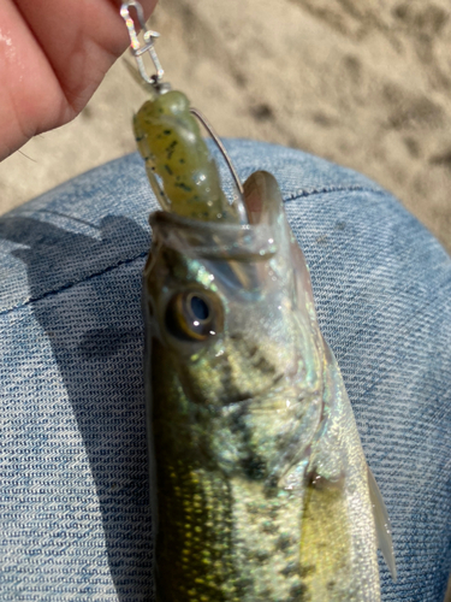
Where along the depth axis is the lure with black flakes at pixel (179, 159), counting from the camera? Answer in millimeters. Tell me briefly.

It's roughly 155 mm from the lens.

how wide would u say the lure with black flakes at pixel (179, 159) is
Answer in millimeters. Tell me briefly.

13 mm, roughly.

